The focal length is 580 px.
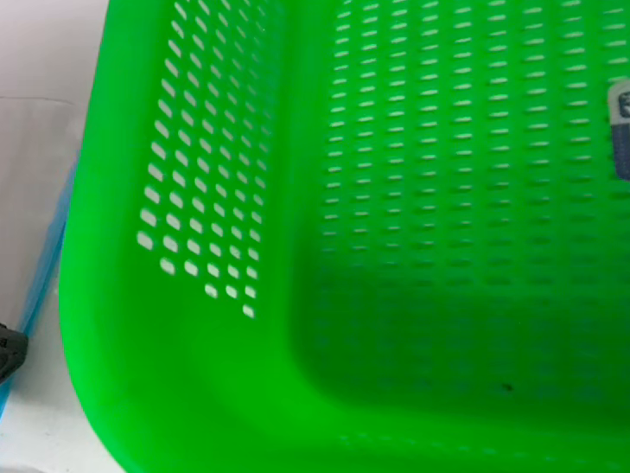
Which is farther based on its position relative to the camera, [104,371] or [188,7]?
[188,7]

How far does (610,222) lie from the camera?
0.222 metres

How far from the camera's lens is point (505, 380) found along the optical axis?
8.27 inches

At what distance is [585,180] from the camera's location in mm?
229

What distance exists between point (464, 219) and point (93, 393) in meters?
0.147

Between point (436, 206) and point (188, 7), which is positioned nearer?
point (188, 7)

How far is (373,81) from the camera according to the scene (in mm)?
266

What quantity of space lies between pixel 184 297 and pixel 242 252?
0.131 ft

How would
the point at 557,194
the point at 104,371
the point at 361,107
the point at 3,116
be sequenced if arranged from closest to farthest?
the point at 104,371 < the point at 557,194 < the point at 361,107 < the point at 3,116

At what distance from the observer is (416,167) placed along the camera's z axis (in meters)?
0.245

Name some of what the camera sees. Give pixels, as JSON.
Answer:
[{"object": "green basket", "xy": [222, 453]}]

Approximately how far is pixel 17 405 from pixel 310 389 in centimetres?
14.5

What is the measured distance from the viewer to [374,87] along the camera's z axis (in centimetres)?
26.4

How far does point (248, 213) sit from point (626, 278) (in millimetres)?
122

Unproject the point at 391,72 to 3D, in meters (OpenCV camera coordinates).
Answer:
(0.028, -0.062, 0.264)

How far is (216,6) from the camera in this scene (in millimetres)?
225

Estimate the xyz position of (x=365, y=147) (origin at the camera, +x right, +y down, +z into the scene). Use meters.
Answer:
(0.017, -0.033, 0.254)

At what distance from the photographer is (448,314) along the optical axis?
0.222 m
